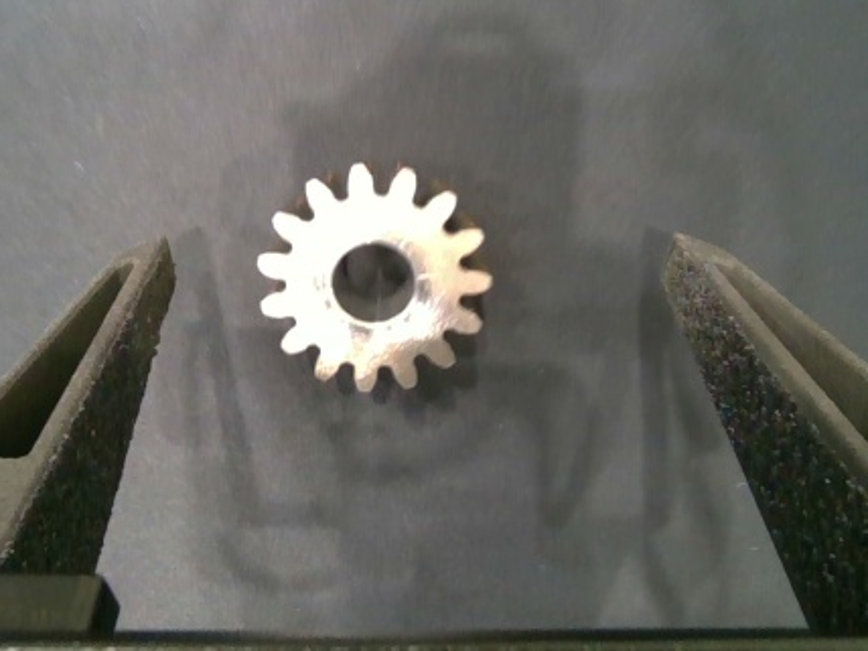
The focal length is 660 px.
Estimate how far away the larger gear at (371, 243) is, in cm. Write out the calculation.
Physical size ≈ 4.1 cm
Endpoints: (364, 164), (382, 366)
Size in the image = √((382 − 364)² + (366 − 164)²) = 203 px
Depth = focal length × physical size / size in the image = 660 × 4.1 / 203 = 13.3 cm
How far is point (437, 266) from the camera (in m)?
0.13
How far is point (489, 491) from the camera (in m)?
0.15
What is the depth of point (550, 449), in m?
0.15
